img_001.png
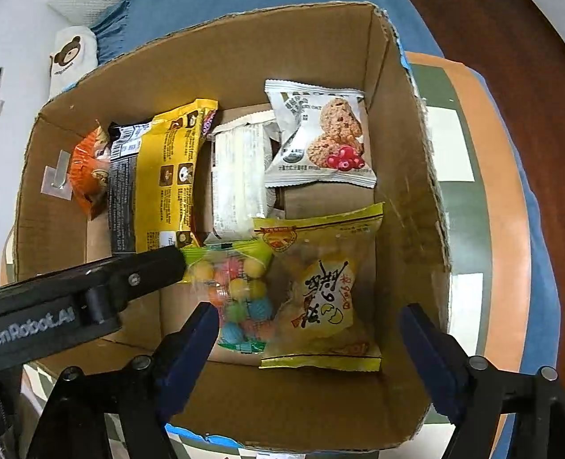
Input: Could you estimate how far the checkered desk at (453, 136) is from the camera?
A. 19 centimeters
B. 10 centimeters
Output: A. 19 centimeters
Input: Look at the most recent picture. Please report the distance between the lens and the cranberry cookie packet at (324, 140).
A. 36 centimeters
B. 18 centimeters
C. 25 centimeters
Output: B. 18 centimeters
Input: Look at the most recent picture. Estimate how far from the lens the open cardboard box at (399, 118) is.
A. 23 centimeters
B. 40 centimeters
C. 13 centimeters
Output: C. 13 centimeters
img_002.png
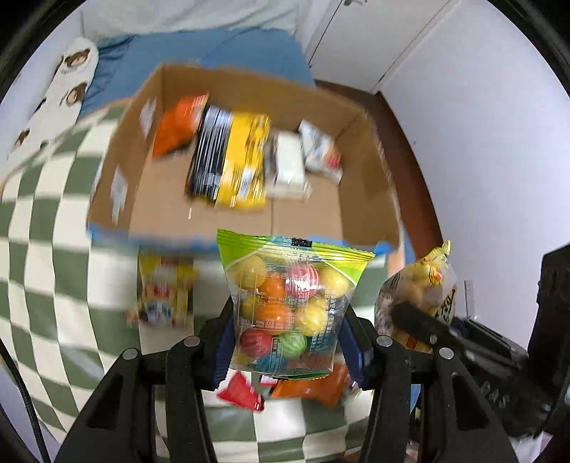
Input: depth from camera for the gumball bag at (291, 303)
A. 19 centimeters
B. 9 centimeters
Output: B. 9 centimeters
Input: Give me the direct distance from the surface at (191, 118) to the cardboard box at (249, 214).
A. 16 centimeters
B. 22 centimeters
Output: A. 16 centimeters
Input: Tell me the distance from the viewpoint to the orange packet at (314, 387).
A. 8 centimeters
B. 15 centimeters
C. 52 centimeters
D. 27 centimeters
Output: D. 27 centimeters
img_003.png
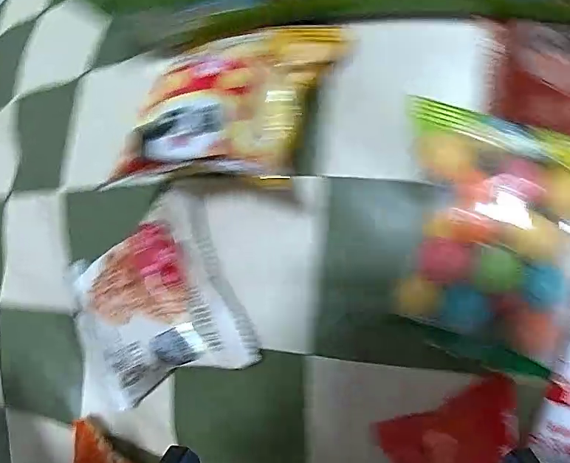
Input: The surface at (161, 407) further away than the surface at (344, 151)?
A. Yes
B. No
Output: A. Yes
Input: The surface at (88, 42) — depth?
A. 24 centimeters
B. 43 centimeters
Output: A. 24 centimeters
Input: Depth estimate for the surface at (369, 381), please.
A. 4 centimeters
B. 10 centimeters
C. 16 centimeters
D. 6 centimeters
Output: C. 16 centimeters
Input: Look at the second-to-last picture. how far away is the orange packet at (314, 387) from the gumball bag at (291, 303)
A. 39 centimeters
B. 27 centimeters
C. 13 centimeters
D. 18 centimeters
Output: B. 27 centimeters
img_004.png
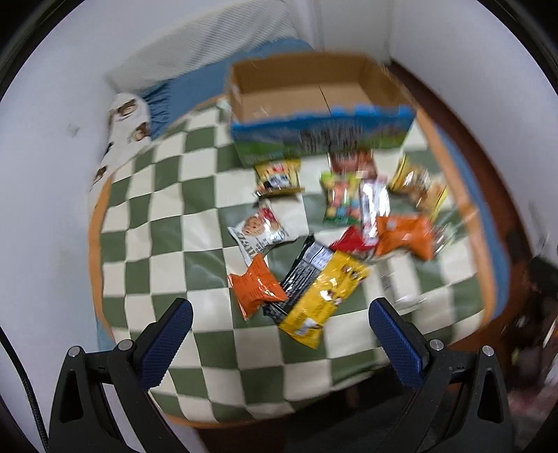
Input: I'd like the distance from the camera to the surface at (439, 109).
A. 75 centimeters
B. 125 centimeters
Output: B. 125 centimeters
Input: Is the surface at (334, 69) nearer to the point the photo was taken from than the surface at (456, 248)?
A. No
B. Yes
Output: A. No
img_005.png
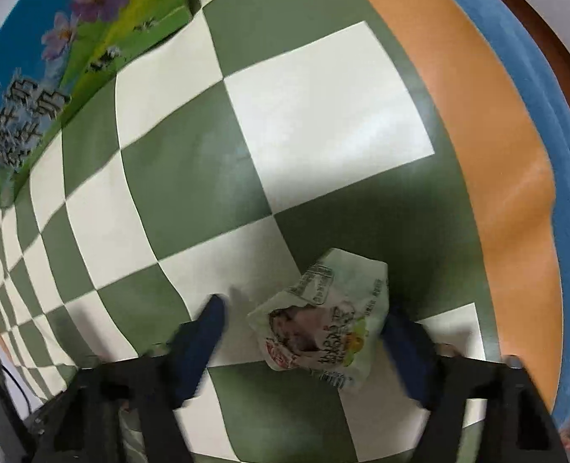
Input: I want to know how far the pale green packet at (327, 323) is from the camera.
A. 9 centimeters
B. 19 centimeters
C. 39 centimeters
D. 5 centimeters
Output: A. 9 centimeters
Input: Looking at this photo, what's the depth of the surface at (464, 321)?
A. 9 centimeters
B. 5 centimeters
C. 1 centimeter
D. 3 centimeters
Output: A. 9 centimeters
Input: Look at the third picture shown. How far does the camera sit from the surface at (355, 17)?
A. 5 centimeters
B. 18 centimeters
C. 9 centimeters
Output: B. 18 centimeters
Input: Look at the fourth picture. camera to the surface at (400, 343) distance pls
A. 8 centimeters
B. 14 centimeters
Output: A. 8 centimeters
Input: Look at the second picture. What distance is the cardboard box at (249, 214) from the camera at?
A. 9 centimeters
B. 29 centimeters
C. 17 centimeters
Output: B. 29 centimeters
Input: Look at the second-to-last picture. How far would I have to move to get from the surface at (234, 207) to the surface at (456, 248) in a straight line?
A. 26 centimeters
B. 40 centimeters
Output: B. 40 centimeters
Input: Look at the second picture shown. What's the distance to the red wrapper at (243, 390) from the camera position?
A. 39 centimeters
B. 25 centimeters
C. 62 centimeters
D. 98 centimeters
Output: B. 25 centimeters
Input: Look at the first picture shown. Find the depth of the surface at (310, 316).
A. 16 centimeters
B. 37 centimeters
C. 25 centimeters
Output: A. 16 centimeters
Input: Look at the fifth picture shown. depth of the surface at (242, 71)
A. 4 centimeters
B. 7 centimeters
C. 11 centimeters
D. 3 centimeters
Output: C. 11 centimeters
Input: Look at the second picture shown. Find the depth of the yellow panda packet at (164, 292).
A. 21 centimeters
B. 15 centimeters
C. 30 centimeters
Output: A. 21 centimeters
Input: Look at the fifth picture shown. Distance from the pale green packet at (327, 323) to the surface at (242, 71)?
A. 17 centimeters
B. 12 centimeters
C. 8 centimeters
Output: B. 12 centimeters
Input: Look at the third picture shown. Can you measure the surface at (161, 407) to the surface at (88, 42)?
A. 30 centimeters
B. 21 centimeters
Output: B. 21 centimeters
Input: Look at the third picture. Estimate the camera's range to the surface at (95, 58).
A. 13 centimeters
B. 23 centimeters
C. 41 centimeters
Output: B. 23 centimeters
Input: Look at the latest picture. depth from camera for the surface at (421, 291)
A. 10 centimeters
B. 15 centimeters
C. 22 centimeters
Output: A. 10 centimeters
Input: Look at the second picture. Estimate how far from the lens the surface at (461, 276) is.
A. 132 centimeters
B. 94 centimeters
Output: A. 132 centimeters
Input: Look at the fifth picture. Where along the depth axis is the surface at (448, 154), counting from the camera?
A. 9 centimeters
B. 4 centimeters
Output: A. 9 centimeters
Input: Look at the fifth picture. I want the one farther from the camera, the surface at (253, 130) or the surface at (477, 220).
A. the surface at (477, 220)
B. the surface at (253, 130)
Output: B. the surface at (253, 130)
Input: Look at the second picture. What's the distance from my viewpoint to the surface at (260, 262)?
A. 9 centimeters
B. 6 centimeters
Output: A. 9 centimeters
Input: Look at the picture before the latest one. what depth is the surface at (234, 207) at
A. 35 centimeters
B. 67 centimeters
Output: A. 35 centimeters
